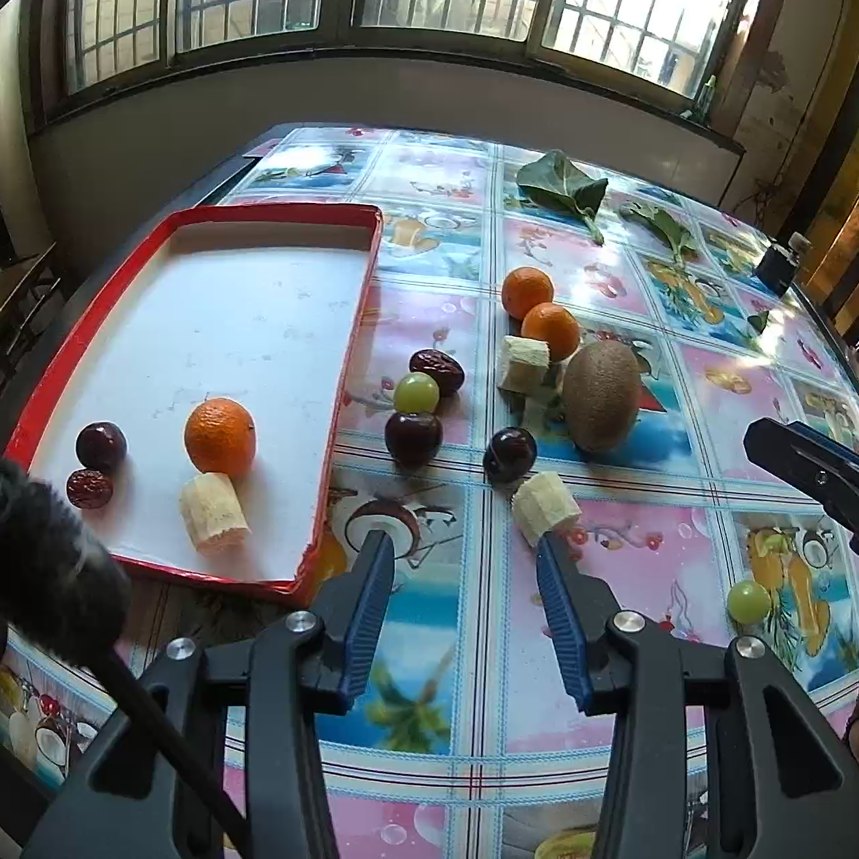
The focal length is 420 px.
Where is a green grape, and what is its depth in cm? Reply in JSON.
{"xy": [417, 391], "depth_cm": 20.4}
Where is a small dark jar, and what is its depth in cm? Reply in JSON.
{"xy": [778, 265], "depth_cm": 40.7}
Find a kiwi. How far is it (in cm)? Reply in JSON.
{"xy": [601, 395], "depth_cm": 20.0}
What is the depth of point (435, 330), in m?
0.259
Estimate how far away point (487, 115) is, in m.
0.962
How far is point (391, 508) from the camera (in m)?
0.186
